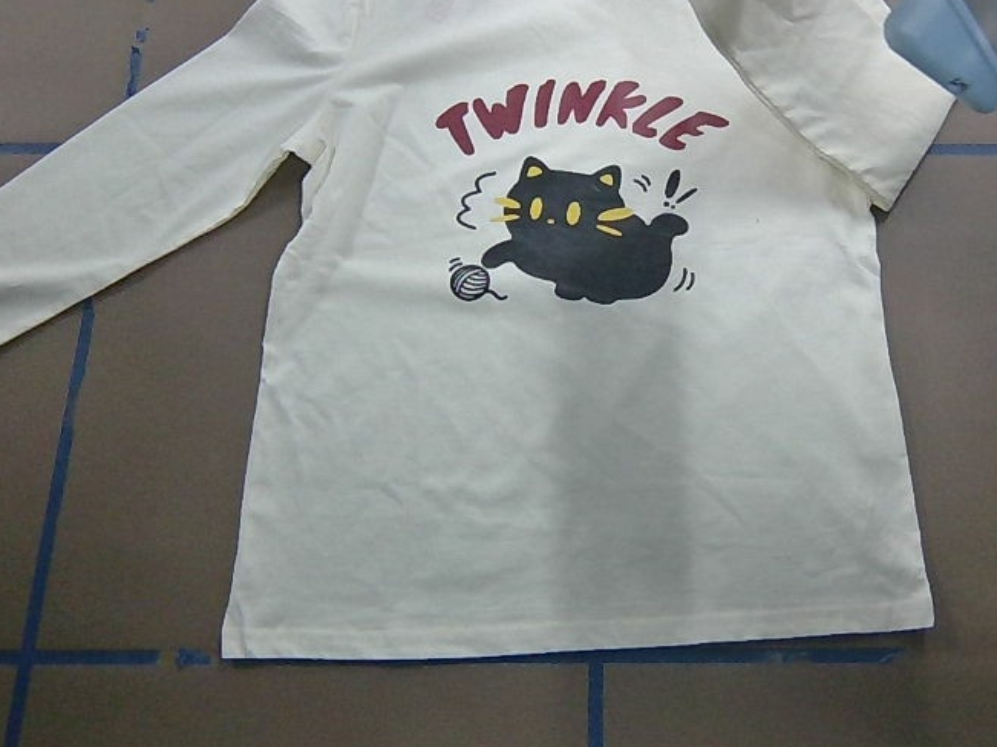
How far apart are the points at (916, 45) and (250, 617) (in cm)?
58.9
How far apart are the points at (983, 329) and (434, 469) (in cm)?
44.1
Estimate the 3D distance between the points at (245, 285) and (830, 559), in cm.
50.0
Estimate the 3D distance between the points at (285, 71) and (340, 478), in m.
0.354
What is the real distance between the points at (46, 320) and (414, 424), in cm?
30.1
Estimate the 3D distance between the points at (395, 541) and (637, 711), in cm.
21.1
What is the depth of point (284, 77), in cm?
90.9
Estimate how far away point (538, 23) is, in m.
0.931
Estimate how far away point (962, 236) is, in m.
0.873
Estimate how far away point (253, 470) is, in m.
0.797
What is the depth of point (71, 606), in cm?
76.3
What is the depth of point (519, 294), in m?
0.848
